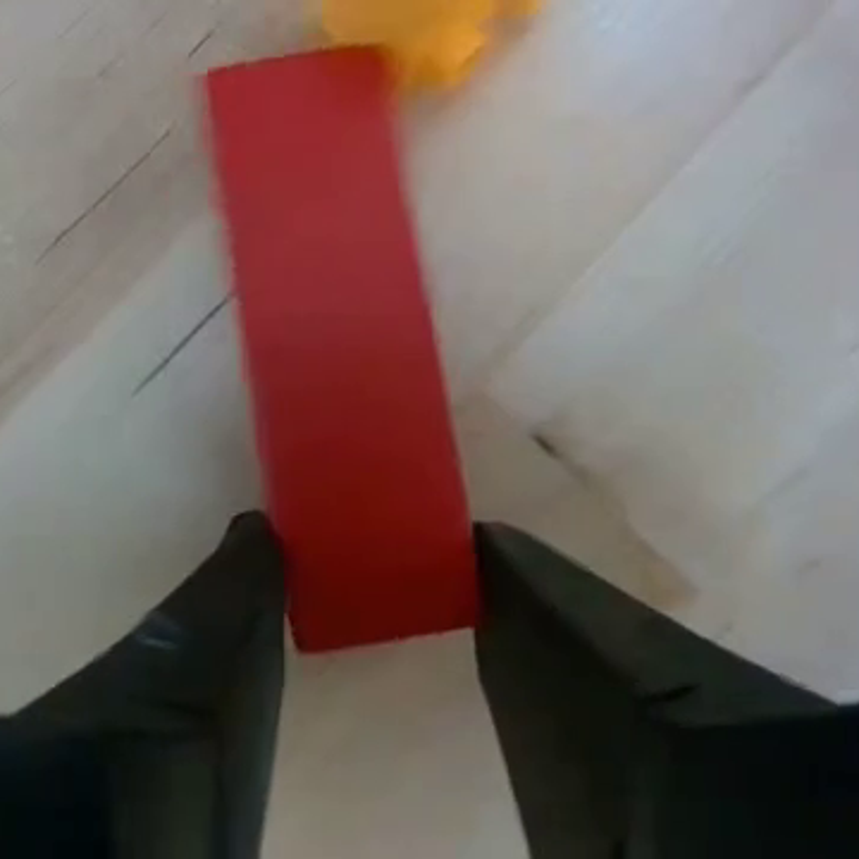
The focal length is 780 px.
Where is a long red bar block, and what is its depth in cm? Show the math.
Location: (347, 378)
Opposite edges: (288, 59), (390, 637)
Apparent size = sqrt((390 - 288)**2 + (637 - 59)**2) = 587 px
Actual size ~ 7.2 cm
Distance = focal length * actual size / apparent size = 780 * 7.2 / 587 = 9.6 cm
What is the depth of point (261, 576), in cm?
8.5
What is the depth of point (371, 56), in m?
0.098
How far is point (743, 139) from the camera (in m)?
0.104
